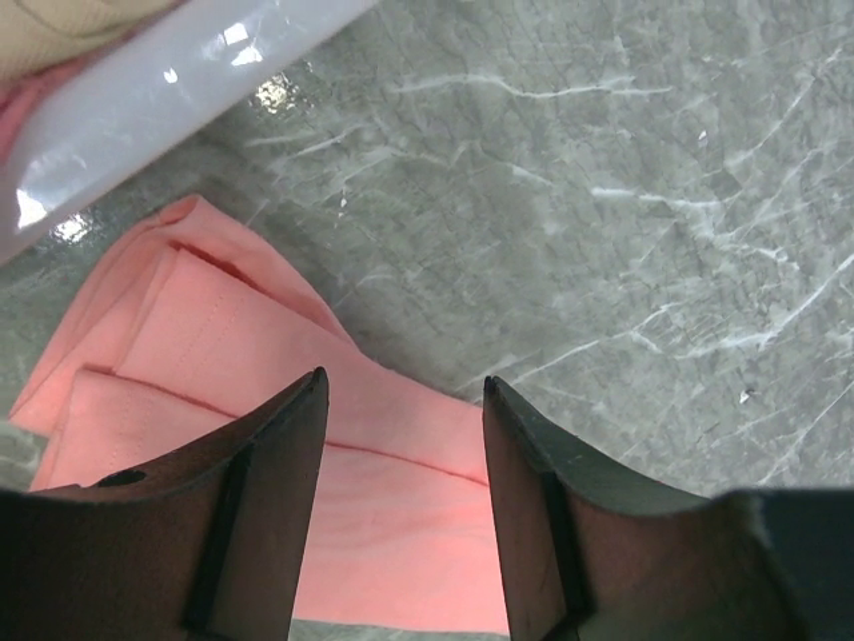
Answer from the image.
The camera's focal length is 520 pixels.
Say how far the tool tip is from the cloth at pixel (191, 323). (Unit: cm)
7.9 centimeters, roughly.
